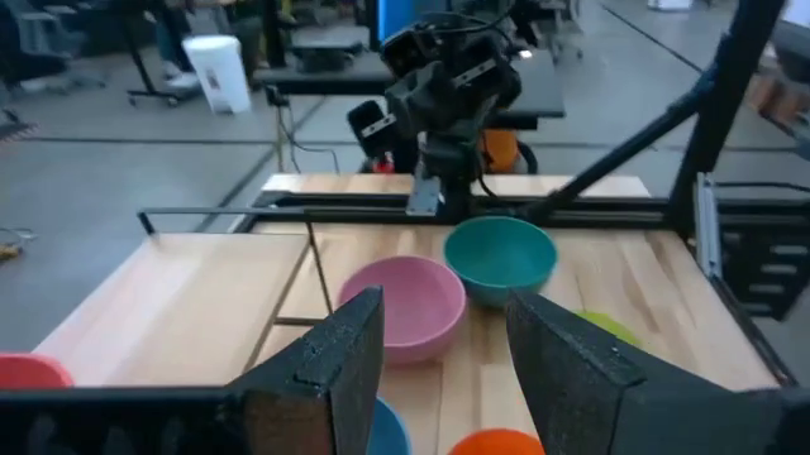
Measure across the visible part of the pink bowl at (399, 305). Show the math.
Actual size ≈ 14.8 cm
Edges: (373, 261), (447, 350)
Size in pixels = √((447 − 373)² + (350 − 261)²) = 116 px
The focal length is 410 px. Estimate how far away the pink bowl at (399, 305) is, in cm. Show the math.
Distance = focal length × actual size ÷ size in pixels = 410 × 14.8 ÷ 116 = 52.3 cm
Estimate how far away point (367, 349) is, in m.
0.083
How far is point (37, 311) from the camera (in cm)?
181.7
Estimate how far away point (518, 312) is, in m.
0.096
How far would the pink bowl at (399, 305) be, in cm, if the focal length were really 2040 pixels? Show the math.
Distance = focal length × actual size ÷ size in pixels = 2040 × 14.8 ÷ 116 = 260.3 cm
